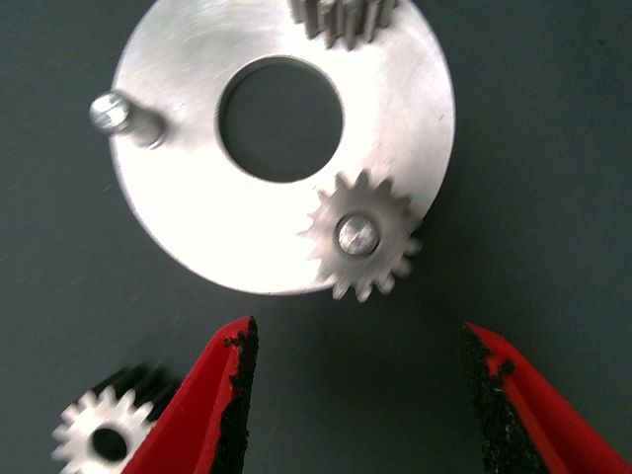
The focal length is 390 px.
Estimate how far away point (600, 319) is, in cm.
15.4
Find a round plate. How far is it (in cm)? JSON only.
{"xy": [231, 224], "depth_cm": 15.0}
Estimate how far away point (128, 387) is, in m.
0.146
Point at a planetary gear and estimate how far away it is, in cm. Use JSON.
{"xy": [362, 226], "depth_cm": 12.5}
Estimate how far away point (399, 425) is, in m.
0.156
